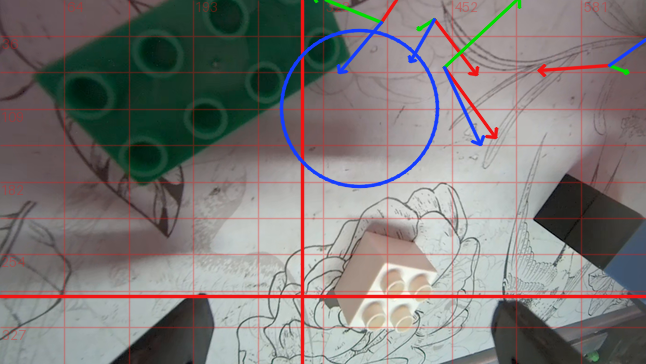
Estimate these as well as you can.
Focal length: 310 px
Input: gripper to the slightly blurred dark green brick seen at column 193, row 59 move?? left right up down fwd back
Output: 36 millimeters left; 71 millimeters up; 8 millimeters forward
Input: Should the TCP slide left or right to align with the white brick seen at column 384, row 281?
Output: Right
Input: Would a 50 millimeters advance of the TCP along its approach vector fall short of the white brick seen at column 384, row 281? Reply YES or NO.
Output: NO
